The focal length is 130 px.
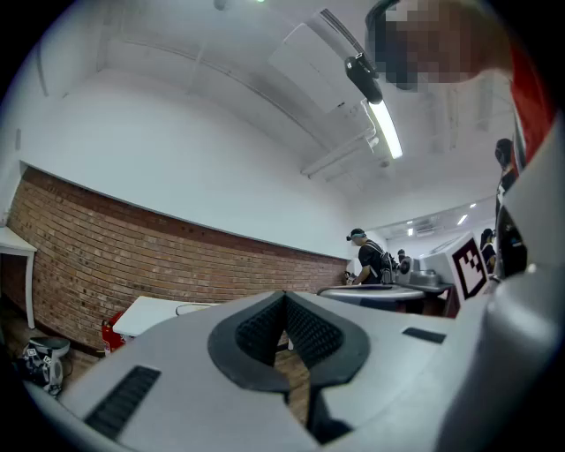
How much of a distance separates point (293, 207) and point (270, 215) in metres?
0.480

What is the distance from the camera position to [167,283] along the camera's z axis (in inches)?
35.90

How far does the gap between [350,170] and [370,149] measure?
1.039 metres

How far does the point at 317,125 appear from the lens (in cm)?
189.5

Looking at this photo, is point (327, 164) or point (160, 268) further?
point (327, 164)

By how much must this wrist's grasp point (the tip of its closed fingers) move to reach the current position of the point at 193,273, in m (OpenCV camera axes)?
(-0.845, 0.392, 0.981)

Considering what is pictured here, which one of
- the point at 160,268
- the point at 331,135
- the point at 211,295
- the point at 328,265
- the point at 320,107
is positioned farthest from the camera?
the point at 328,265

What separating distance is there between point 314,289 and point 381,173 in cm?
309.2

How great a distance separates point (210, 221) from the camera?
1189 mm

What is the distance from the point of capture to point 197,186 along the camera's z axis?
1.158m

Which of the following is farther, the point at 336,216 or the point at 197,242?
the point at 336,216

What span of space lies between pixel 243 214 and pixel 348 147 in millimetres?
1871

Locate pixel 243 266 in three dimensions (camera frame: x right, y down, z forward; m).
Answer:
(-0.442, 0.451, 1.437)

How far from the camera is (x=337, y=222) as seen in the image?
9.533ft

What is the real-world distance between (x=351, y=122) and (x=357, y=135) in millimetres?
439

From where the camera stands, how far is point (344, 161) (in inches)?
98.93

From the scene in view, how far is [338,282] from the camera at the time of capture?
2.667m

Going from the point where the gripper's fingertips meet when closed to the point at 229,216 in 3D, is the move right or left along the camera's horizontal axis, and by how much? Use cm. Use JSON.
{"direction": "left", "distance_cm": 55.2}

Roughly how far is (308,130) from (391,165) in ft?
7.071

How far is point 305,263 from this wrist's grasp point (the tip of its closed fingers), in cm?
209.4

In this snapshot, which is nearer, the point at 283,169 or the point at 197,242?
the point at 197,242

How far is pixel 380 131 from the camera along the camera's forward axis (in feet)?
5.597

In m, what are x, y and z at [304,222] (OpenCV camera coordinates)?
(0.342, -0.051, 2.103)

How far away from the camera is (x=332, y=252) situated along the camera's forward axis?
2478 millimetres

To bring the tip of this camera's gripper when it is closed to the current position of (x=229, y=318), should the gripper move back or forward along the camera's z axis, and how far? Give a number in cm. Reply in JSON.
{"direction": "back", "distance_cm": 4.8}

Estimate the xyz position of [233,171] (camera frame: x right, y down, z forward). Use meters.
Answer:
(-0.580, -0.645, 1.466)

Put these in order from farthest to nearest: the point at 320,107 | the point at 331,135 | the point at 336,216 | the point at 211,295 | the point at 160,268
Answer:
the point at 336,216, the point at 331,135, the point at 320,107, the point at 211,295, the point at 160,268
